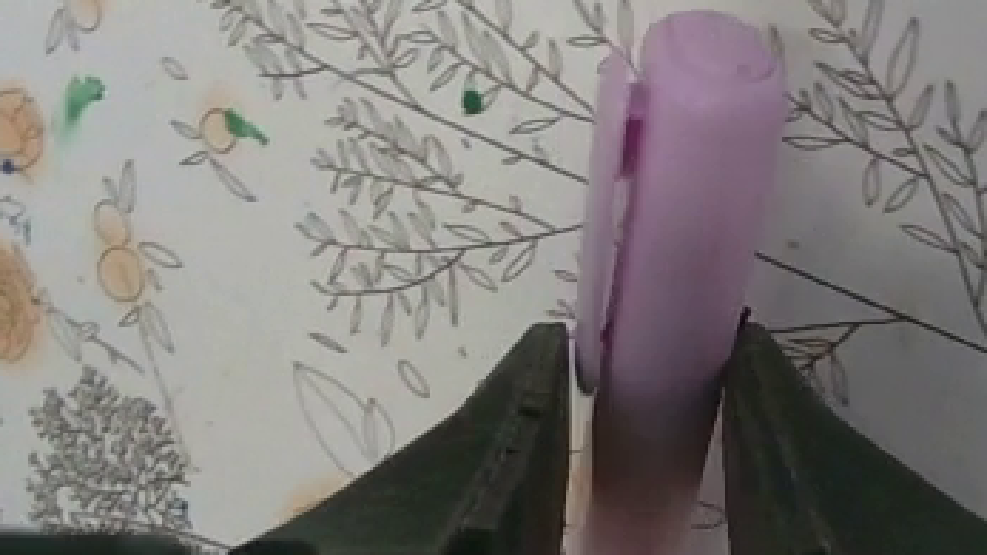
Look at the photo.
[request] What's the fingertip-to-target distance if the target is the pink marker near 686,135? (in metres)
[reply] 0.041 metres
